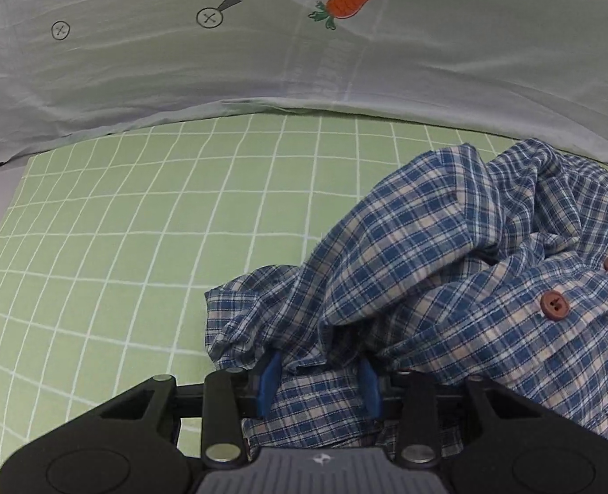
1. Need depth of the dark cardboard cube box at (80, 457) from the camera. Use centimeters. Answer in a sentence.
I can't find the dark cardboard cube box in this picture.
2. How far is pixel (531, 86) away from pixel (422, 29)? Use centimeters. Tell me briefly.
About 15.7 centimeters apart.
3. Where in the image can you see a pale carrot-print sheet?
(277, 45)
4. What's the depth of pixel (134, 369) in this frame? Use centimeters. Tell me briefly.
Close to 18.1 centimeters.
